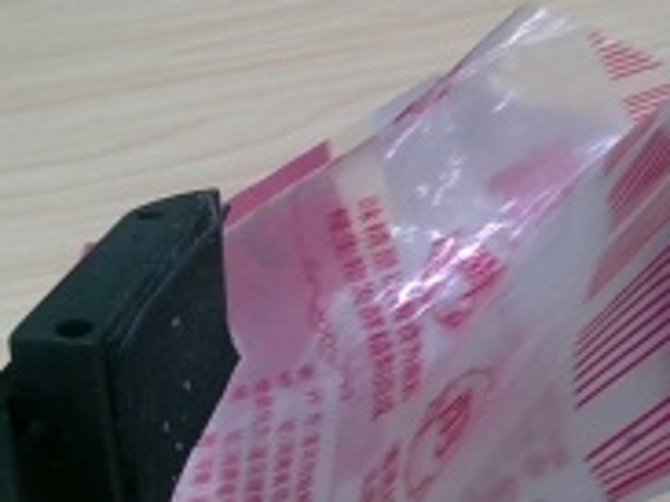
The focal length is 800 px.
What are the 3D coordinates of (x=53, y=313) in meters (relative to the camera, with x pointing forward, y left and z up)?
(0.078, 0.027, -0.006)

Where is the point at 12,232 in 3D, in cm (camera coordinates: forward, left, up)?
(27.6, 10.7, 0.6)

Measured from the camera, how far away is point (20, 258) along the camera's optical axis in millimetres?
268

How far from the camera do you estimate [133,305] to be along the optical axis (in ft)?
0.261

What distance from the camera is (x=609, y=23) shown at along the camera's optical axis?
338mm

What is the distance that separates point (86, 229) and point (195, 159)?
0.046m

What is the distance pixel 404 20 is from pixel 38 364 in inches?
11.88

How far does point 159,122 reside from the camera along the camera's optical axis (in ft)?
1.016

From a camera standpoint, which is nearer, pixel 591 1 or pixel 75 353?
pixel 75 353

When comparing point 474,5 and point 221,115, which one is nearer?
point 221,115

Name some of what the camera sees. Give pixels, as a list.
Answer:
- red-printed plastic bag (521, 357)

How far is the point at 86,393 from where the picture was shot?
0.074 m

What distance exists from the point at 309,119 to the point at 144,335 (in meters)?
0.235

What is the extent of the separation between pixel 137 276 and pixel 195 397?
0.017m

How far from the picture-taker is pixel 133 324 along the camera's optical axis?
0.078 metres

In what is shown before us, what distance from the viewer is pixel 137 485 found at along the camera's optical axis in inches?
3.05

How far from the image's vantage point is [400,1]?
357 mm
